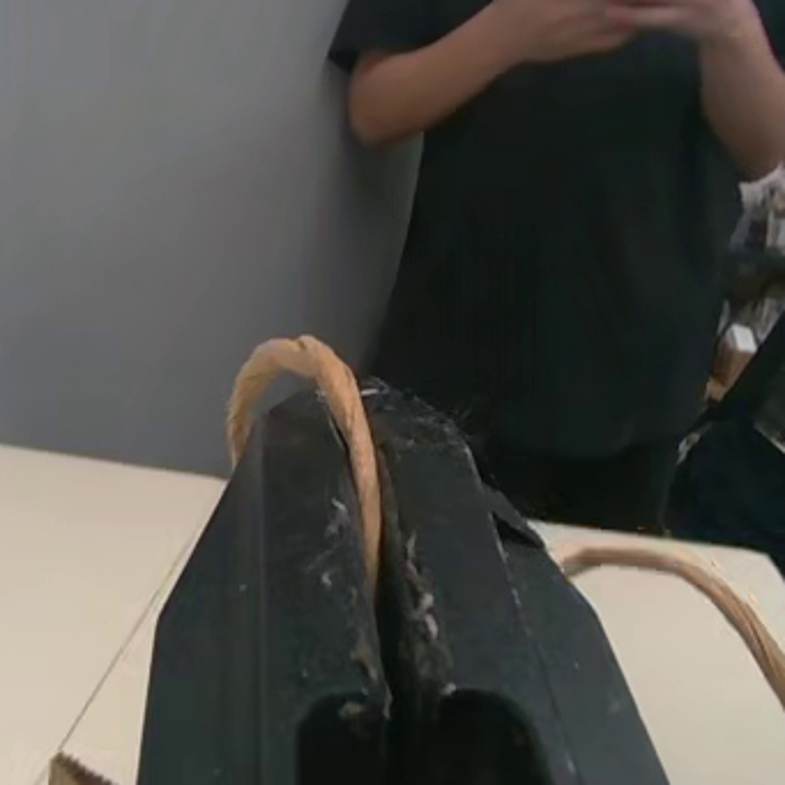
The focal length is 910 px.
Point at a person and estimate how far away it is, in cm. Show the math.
Position in the image: (581, 139)
Opposite edges: (331, 51), (737, 201)
Apparent size = sqrt((737 - 331)**2 + (201 - 51)**2) = 433 px
Real size ~ 43.2 cm
Depth = focal length * real size / apparent size = 910 * 43.2 / 433 = 90.8 cm
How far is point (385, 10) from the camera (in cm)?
89.2
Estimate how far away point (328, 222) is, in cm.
98.9
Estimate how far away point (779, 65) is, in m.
0.851
